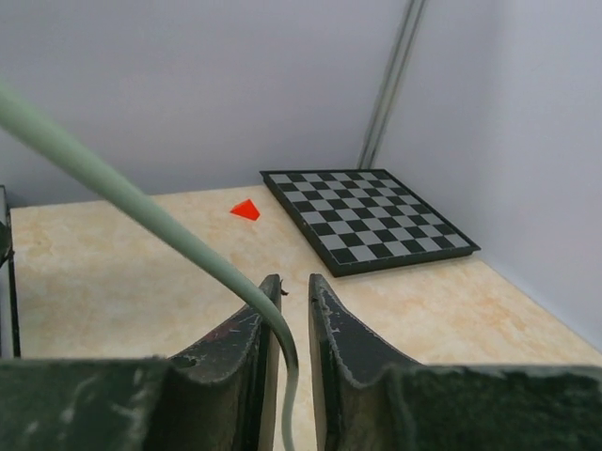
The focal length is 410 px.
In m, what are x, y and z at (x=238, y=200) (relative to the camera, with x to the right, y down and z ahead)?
(-0.114, -0.045, 0.742)

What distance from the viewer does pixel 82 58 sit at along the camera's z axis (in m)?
0.586

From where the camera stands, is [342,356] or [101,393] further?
[342,356]

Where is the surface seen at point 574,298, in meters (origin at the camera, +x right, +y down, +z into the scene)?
(0.441, 0.118, 0.643)

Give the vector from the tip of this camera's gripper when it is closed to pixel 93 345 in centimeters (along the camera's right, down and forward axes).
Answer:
(-22.0, 10.6, 28.4)

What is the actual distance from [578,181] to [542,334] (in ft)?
0.801

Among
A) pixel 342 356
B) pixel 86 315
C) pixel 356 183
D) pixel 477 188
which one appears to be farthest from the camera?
pixel 356 183

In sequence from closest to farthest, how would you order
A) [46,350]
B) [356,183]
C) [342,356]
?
[342,356] → [46,350] → [356,183]

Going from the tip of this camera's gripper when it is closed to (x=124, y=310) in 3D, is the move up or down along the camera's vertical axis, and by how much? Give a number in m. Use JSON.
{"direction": "down", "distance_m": 0.079}

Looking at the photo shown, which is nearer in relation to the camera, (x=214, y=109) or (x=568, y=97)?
(x=568, y=97)

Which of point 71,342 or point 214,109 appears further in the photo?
point 214,109

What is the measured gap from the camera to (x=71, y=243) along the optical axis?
557 millimetres

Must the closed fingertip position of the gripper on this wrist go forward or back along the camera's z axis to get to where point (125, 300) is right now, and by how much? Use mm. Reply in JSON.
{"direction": "forward", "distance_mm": 344}

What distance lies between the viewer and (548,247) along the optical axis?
0.668 metres

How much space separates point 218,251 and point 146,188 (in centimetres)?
23.6

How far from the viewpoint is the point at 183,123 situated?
0.715 metres

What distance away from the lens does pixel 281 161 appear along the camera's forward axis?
0.868 m

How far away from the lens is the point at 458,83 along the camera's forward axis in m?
0.776

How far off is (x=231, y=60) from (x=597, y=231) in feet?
2.123

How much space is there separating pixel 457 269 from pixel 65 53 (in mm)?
696

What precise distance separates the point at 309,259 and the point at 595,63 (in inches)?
20.20

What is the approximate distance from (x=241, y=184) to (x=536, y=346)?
0.594m

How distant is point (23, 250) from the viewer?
20.73 inches

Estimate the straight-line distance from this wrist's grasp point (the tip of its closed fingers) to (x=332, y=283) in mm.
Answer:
458

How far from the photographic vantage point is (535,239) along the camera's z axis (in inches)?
27.01

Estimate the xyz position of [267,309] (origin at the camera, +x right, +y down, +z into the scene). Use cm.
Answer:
(-0.9, 2.2, 10.5)

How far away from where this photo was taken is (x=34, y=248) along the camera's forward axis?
0.533m
